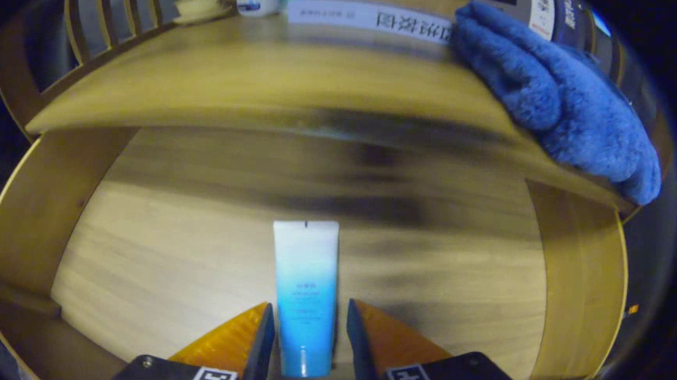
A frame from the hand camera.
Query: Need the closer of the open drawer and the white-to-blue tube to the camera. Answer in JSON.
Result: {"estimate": "white-to-blue tube"}
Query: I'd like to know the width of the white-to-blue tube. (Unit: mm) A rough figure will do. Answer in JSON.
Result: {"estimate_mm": 33}
